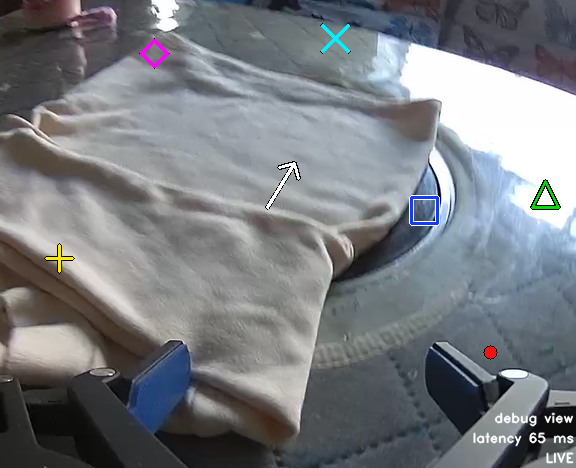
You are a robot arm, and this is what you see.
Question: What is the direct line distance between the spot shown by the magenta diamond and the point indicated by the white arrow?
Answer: Looks like 20.9 cm.

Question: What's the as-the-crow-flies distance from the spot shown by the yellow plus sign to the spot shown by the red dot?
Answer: I get 19.9 cm.

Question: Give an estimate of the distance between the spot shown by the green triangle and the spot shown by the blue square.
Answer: About 10.9 cm, straight-line.

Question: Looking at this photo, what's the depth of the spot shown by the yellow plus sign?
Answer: The camera is 19.0 cm from the spot shown by the yellow plus sign.

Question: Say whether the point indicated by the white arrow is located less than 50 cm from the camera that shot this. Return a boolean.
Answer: True

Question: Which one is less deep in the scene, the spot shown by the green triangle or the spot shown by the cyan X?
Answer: The spot shown by the green triangle, it seems.

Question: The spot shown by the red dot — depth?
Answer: Close to 19.4 cm.

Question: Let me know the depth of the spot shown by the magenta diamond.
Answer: 40.5 cm.

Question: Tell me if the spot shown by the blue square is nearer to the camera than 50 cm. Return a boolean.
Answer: True

